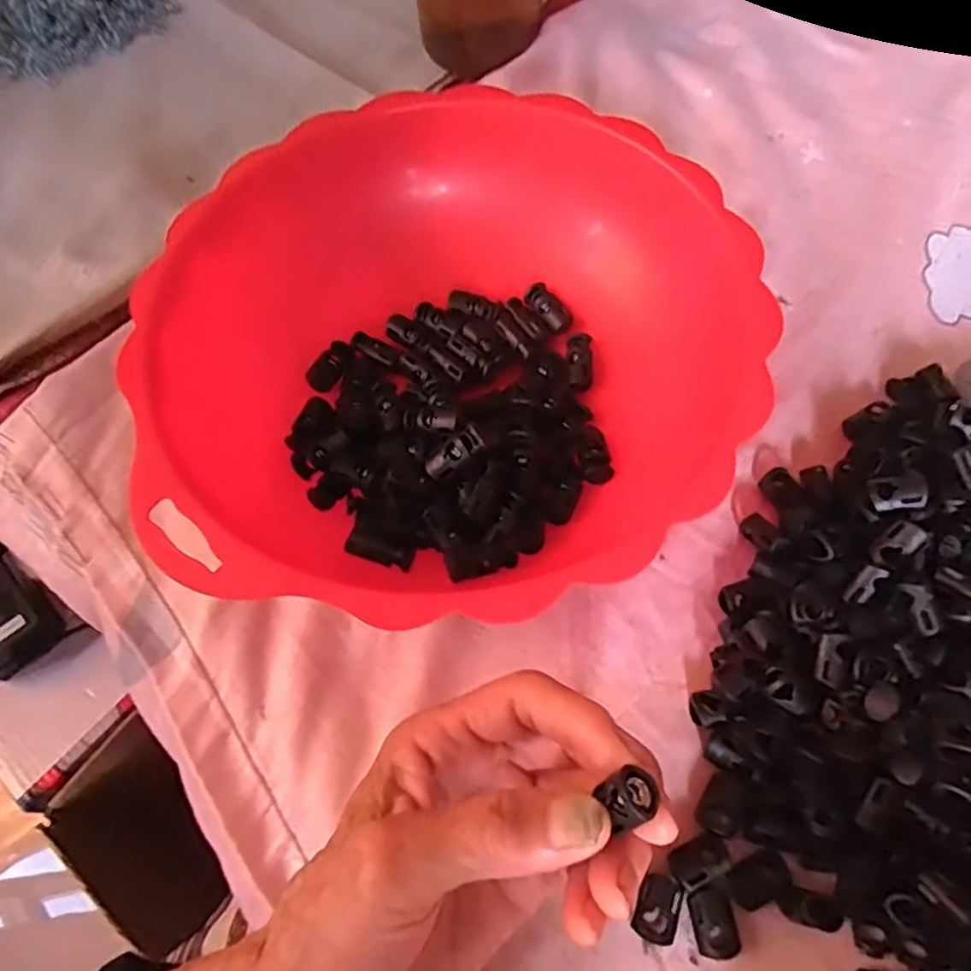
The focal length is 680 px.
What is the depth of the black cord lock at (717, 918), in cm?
22.6
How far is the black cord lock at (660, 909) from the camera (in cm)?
22.9
